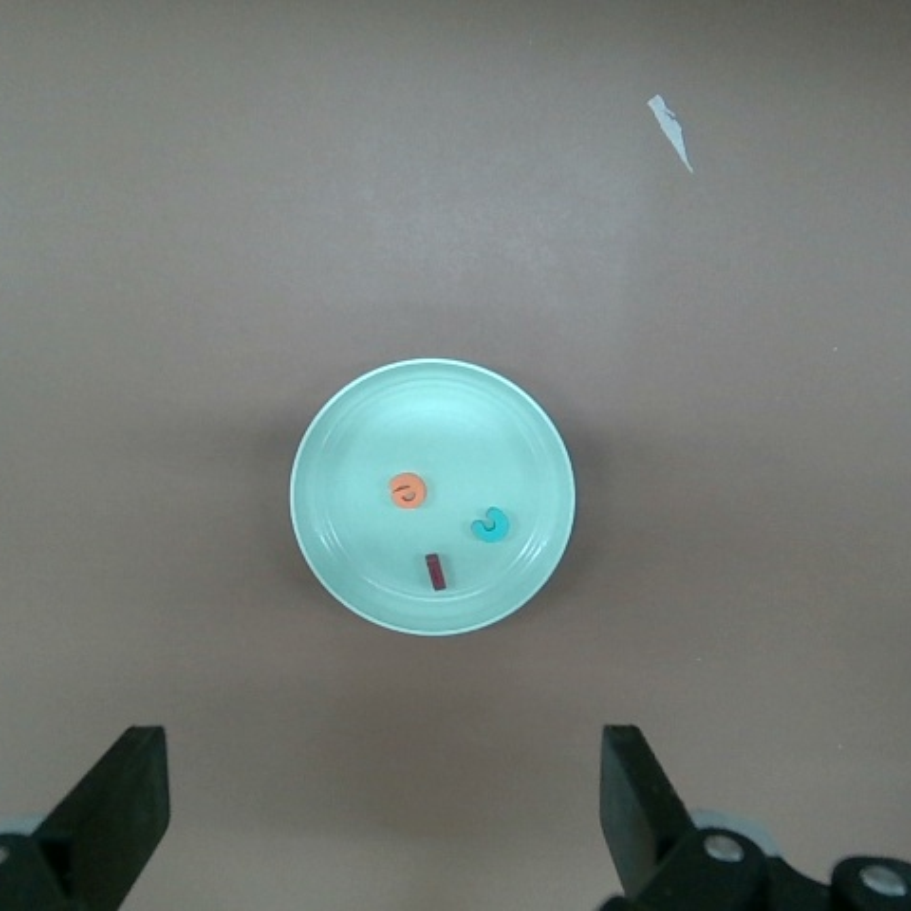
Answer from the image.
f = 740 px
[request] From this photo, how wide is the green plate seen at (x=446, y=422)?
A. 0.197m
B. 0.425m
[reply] A
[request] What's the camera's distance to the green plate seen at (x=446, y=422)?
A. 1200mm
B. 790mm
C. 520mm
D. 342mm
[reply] C
